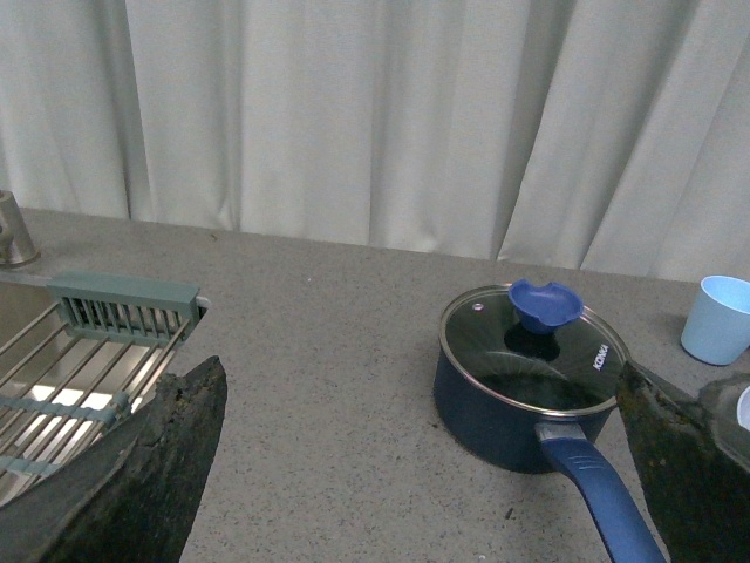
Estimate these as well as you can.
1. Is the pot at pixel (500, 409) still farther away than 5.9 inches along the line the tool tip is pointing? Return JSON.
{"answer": true}
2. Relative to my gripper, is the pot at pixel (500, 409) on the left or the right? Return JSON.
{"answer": "right"}
